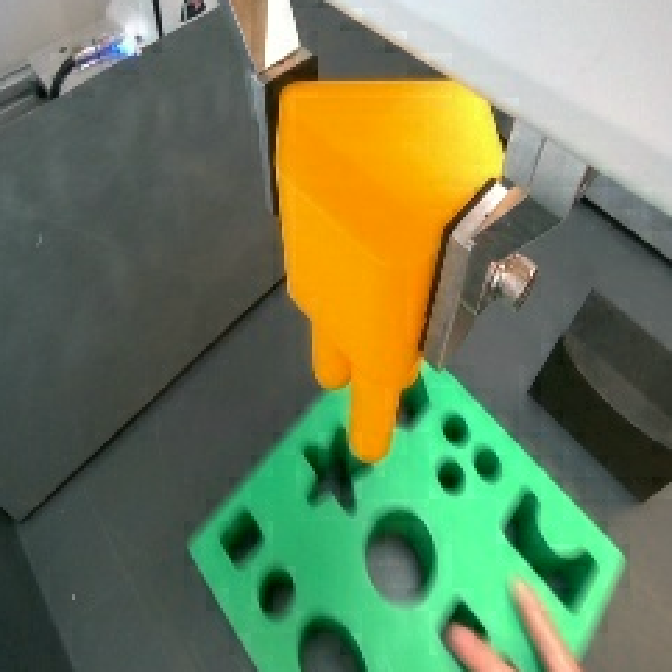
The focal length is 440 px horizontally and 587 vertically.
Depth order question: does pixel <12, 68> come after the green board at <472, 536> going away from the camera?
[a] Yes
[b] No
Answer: a
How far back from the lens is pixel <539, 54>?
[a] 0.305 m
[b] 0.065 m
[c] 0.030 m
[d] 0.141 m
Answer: b
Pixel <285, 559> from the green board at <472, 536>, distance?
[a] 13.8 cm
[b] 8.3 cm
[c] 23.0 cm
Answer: a
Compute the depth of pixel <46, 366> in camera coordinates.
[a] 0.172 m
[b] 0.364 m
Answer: b
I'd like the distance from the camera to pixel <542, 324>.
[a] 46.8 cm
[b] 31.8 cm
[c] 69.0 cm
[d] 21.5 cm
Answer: a
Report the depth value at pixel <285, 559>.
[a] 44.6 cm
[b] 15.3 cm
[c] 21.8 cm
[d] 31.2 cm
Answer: d
